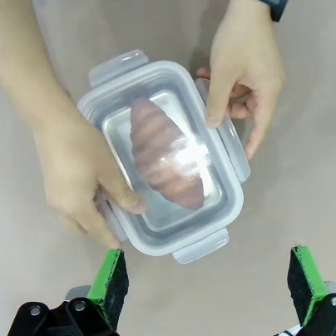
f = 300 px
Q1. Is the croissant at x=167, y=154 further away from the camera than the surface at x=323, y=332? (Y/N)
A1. Y

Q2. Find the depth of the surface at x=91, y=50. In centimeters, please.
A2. about 36.4cm

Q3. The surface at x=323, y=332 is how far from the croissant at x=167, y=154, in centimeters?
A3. about 27.0cm

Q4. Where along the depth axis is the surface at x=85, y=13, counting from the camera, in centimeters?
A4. about 36.0cm

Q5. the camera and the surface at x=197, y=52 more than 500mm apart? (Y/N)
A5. N

